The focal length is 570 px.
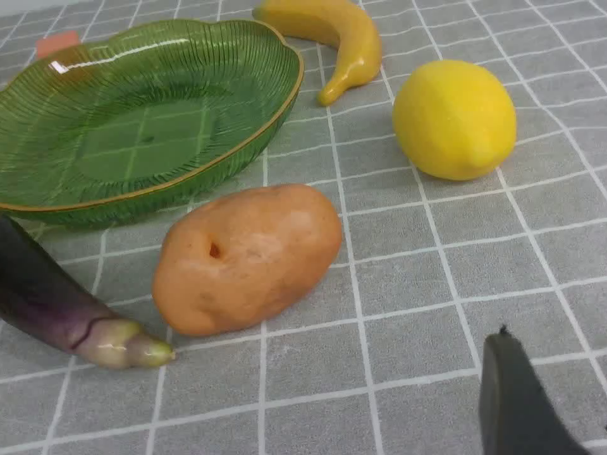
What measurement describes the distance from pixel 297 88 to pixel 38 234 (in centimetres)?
18.8

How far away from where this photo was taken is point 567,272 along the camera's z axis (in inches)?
10.73

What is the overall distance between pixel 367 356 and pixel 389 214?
0.320 ft

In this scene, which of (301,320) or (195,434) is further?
(301,320)

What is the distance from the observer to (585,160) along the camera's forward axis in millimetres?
330

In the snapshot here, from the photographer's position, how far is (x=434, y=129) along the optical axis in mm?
306

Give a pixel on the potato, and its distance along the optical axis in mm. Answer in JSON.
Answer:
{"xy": [246, 256], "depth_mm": 249}

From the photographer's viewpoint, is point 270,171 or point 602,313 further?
point 270,171

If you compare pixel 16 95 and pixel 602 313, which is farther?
pixel 16 95

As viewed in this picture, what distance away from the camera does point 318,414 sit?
24.3 cm

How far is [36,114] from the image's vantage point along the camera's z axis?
1.543 ft

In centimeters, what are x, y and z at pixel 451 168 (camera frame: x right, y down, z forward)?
(8.2, -3.3, 31.5)

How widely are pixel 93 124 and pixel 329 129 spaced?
0.194 meters

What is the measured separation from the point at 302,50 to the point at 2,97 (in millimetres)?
243

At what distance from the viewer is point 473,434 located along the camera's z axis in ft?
0.729

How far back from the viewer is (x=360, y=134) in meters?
0.396

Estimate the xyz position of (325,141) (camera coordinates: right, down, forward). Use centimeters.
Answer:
(1.5, -6.0, 39.9)

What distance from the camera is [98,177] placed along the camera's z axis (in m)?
0.412
